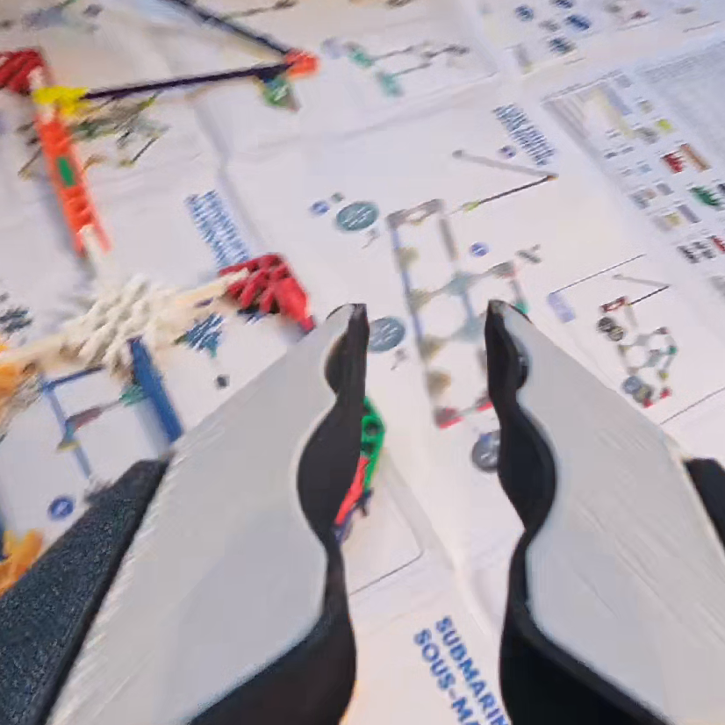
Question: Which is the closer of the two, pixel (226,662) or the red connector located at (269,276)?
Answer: Pixel (226,662)

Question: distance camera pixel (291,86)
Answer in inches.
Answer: ~12.8 in

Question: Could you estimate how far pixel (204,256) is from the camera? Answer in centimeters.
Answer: ~27.0 cm

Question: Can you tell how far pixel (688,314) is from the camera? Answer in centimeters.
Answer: ~26.2 cm

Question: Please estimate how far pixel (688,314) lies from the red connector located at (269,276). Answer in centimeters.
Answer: ~15.9 cm

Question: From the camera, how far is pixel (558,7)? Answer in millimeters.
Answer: ~372 mm

